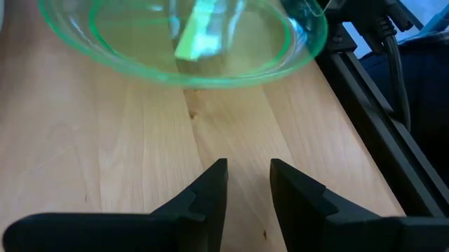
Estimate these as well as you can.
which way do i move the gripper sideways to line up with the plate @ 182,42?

left

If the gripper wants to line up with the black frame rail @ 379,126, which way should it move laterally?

right

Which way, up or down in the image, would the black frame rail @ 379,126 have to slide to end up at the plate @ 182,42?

up

